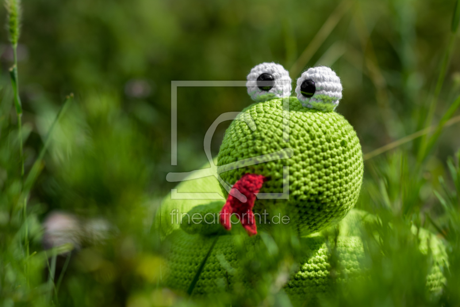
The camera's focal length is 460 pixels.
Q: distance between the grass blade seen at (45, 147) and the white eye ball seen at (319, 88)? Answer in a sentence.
In the real scene, the grass blade seen at (45, 147) and the white eye ball seen at (319, 88) are separated by 0.177 m, point to point.
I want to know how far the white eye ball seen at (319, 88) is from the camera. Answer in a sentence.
The range from the camera to the white eye ball seen at (319, 88) is 0.263 m.
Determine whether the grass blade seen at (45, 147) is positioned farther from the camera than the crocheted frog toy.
yes
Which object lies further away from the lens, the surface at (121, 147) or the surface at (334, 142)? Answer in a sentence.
Between the surface at (334, 142) and the surface at (121, 147), the one that lies farther from the camera is the surface at (121, 147).
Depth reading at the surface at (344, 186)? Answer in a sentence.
In camera coordinates, the surface at (344, 186) has a depth of 0.262 m.
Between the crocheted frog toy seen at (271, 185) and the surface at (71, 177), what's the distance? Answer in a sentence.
Going straight from the crocheted frog toy seen at (271, 185) to the surface at (71, 177) covers 0.142 m.
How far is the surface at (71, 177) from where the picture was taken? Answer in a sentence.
The surface at (71, 177) is at a depth of 0.313 m.
